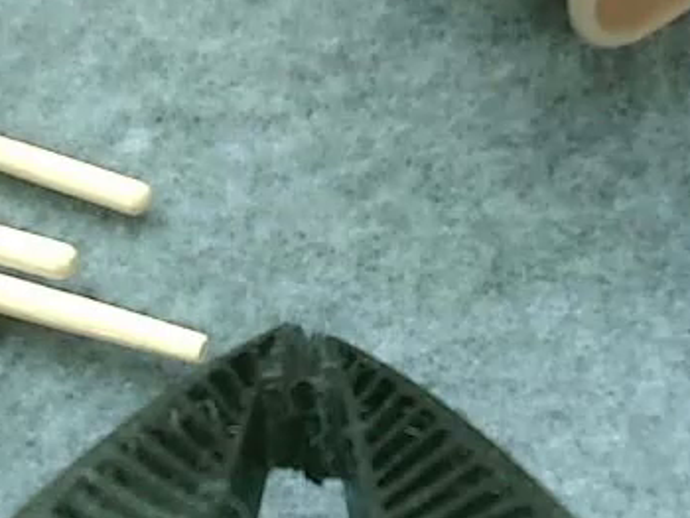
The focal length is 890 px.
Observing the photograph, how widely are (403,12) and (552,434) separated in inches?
2.79

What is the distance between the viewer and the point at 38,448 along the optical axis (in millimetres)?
145

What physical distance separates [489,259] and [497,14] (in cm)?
4.0

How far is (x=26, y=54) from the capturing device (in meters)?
0.151

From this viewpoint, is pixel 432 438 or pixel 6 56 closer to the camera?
pixel 432 438

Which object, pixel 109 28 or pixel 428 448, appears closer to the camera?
pixel 428 448

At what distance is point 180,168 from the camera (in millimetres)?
146

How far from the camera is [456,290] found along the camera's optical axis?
5.47 inches

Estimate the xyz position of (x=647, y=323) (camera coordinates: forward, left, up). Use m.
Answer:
(0.135, -0.046, -0.010)

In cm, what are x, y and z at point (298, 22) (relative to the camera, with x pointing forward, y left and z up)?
(14.6, 0.8, 3.9)

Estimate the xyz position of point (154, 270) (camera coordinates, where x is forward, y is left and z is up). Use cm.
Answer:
(14.5, 3.1, -0.2)

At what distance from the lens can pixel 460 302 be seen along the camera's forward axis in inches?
5.46

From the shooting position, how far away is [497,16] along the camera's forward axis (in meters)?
0.142

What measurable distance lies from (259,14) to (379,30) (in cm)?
2.1

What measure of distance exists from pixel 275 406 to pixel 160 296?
4.0 cm

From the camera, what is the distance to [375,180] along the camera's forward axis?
0.142m

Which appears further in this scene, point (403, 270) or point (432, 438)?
point (403, 270)

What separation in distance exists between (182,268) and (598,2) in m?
0.076

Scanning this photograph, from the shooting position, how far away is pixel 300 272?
14.2 cm

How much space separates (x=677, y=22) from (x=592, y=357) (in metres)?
0.054

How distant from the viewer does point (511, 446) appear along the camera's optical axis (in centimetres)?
13.6
